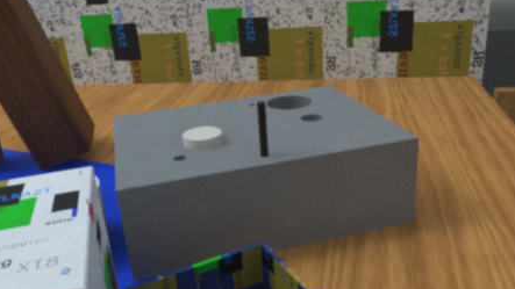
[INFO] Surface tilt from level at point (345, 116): 0°
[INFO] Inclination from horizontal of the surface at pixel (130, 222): 90°
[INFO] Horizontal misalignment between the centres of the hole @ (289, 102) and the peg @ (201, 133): 0.101 meters
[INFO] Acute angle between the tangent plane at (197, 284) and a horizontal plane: 90°
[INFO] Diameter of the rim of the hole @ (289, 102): 0.037 meters
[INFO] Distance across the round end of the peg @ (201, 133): 0.026 meters
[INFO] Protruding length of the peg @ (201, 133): 0.007 meters
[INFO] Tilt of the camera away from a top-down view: 68°
